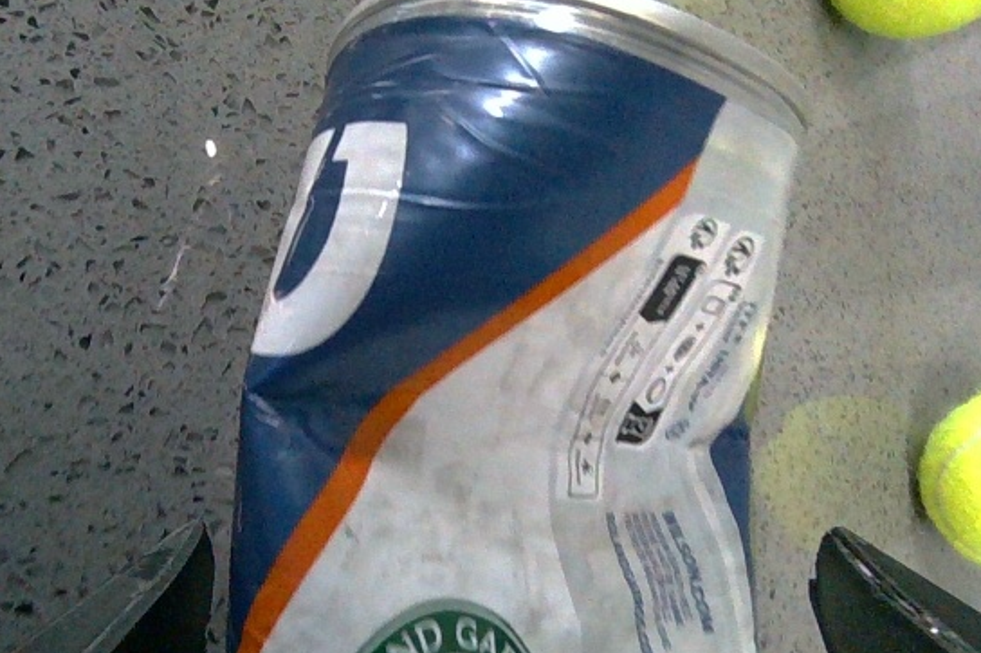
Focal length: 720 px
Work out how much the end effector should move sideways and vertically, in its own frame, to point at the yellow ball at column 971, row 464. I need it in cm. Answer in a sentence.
Move the gripper 17.1 cm to the right and 7.5 cm down.
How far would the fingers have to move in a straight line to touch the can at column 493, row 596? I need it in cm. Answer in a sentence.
Right now, the can at column 493, row 596 is 1.9 cm from the gripper tips.
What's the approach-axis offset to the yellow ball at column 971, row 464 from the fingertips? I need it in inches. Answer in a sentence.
The yellow ball at column 971, row 464 lies ahead of the gripper tips, along the gripper axis, by 4.7 in.
